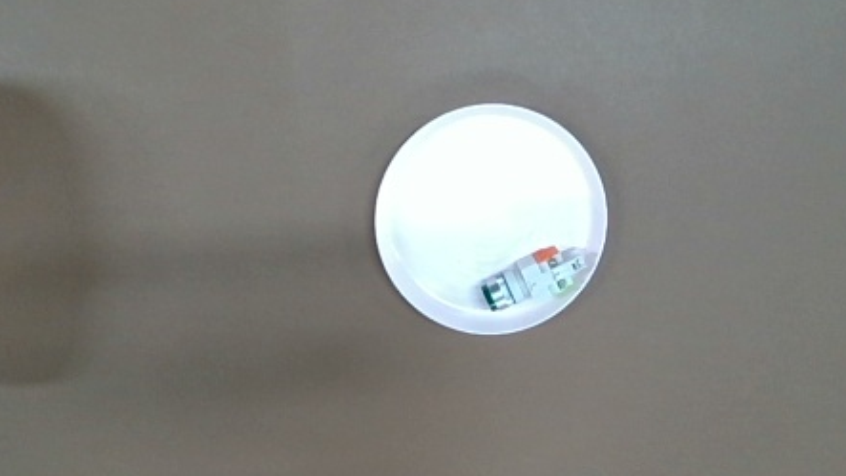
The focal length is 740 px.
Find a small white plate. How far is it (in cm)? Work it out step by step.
Pixel: (493, 184)
Opposite edges: (375, 218), (606, 218)
Apparent span = 606 − 375 = 231 px
Physical span ≈ 18.8 cm
Depth = focal length × physical span ÷ apparent span = 740 × 18.8 ÷ 231 = 60.2 cm
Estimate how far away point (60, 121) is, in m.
0.603
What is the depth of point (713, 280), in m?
0.617
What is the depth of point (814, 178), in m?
0.599
